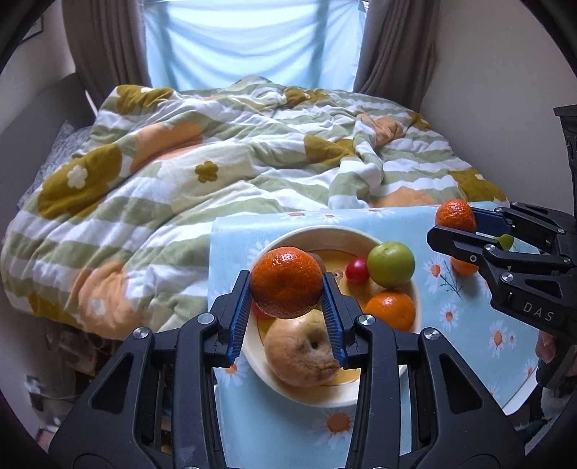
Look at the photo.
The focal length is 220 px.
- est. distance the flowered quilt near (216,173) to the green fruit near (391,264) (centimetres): 51.7
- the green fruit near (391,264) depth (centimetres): 19.9
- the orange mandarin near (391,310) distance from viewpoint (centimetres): 18.3
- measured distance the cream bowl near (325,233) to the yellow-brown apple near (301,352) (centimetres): 14.7
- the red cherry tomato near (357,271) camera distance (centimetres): 23.4
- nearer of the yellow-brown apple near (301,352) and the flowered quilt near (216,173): yellow-brown apple
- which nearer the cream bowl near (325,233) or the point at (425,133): cream bowl near (325,233)
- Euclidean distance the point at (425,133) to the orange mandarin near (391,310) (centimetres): 102.0
